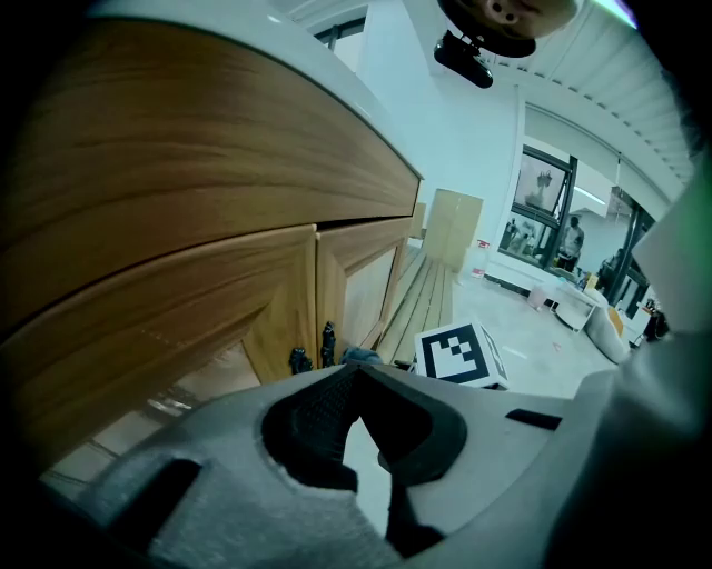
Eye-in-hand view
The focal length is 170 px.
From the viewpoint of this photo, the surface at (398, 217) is 249 mm away.
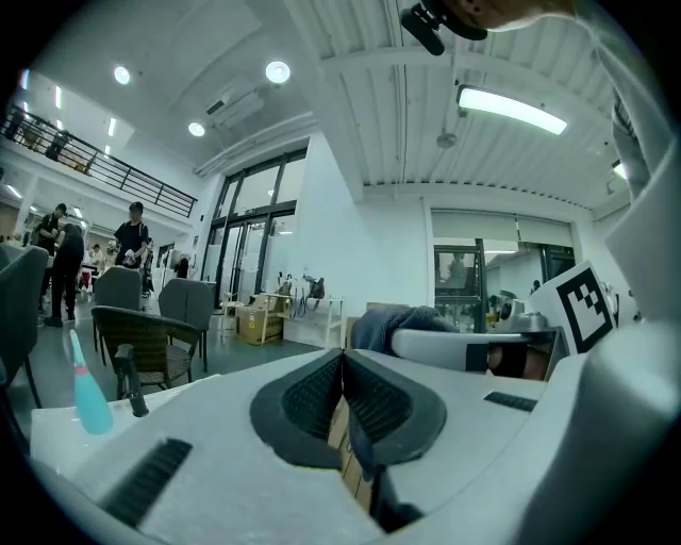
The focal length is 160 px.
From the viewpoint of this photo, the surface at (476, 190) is 2014 mm away.
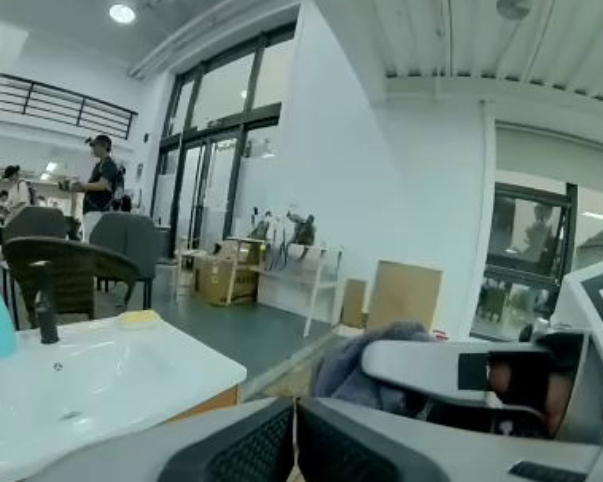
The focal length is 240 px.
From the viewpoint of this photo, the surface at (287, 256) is 2082 mm away.
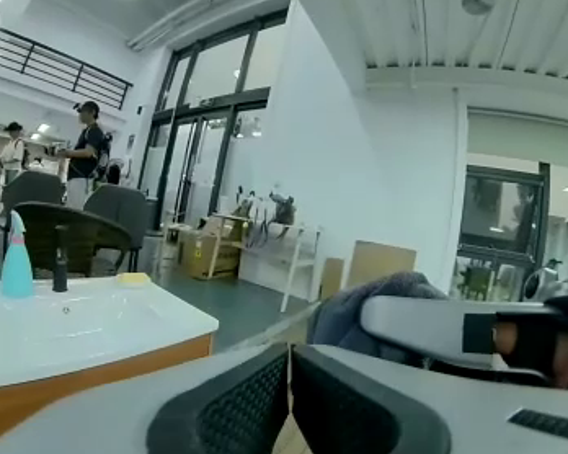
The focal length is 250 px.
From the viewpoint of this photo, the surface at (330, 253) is 2638 mm away.
